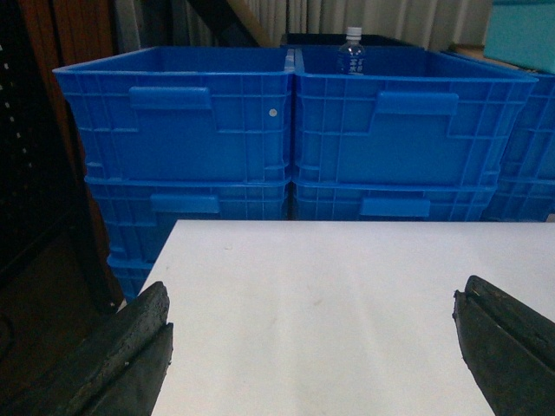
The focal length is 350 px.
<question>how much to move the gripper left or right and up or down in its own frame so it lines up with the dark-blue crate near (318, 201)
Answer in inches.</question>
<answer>Right by 1.8 in / down by 7.4 in.</answer>
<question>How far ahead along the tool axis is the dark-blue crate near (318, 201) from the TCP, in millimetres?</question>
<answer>406 mm.</answer>
